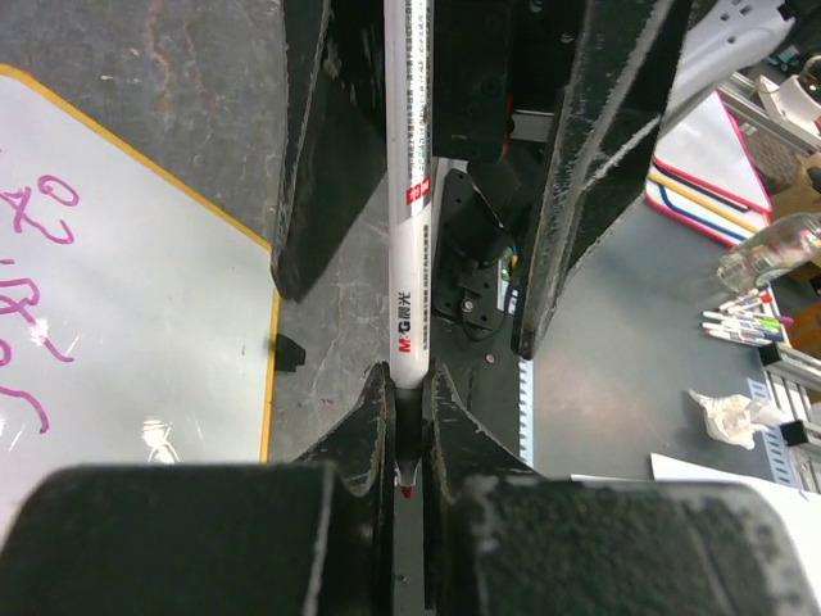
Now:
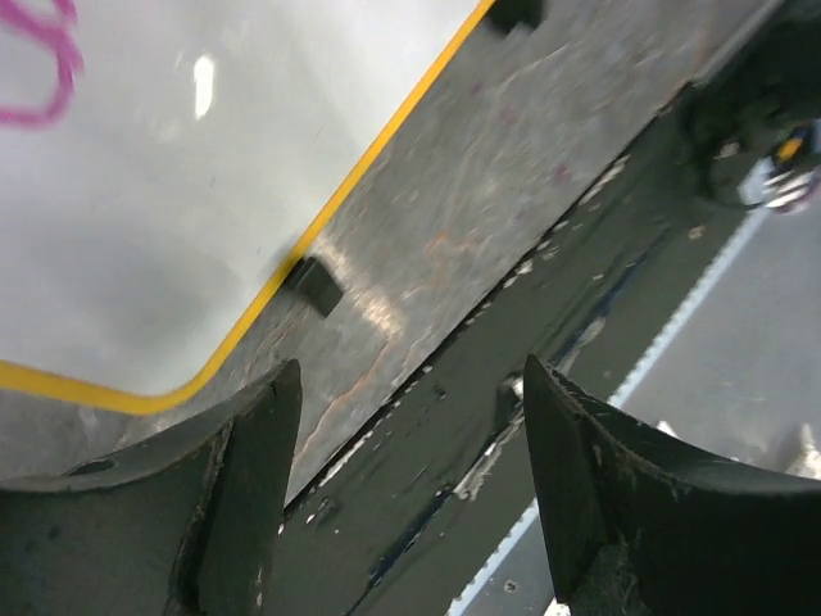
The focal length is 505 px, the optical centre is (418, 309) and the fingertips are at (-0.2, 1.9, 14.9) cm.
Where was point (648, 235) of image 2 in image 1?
[463, 382]
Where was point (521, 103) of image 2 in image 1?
[329, 388]
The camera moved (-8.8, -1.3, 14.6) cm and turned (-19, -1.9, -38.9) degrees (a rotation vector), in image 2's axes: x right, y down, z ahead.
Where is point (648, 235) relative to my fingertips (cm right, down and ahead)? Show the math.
Same point in image 1: (463, 382)
Lens distortion: small
Without the rotation = (463, 382) rotated by (19, 1.9, 38.9) degrees = (478, 243)
Parallax in x = 478 - 648 = -170 px
Pixels from centre = 478 - 418 = 60 px
Depth = (focal length × move right - pixels from centre × move ahead) / parallax = (505 × (-8.8) - 60 × 14.6) / (-170) = (-4444 - 876) / (-170) = -5320 / (-170) = 31.3 cm
Right of the camera = (x - centre x) × depth / focal length = (648 - 418) × 31.3 / 505 = 14.3 cm
Down from the camera = (y - centre y) × depth / focal length = (235 - 309) × 31.3 / 505 = -4.6 cm
Offset = (right, down, depth) - fingertips = (14.3, -4.6, 31.3) - (-0.2, 1.9, 14.9) = (14.5, -6.5, 16.4) cm
Between the fingers? no
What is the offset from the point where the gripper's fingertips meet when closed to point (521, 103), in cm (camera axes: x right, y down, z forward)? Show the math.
Same point in image 1: (329, 388)
Lens distortion: small
Without the rotation = (329, 388) rotated by (19, 1.9, 38.9) degrees = (369, 162)
Parallax in x = 369 - 521 = -152 px
Pixels from centre = 369 - 418 = -49 px
Depth = (focal length × move right - pixels from centre × move ahead) / parallax = (505 × (-8.8) - (-49) × 14.6) / (-152) = (-4444 - (-715.4)) / (-152) = -3728.6 / (-152) = 24.5 cm
Right of the camera = (x - centre x) × depth / focal length = (521 - 418) × 24.5 / 505 = 5.0 cm
Down from the camera = (y - centre y) × depth / focal length = (103 - 309) × 24.5 / 505 = -10.0 cm
Offset = (right, down, depth) - fingertips = (5.0, -10.0, 24.5) - (-0.2, 1.9, 14.9) = (5.2, -11.9, 9.6) cm
Between the fingers? no
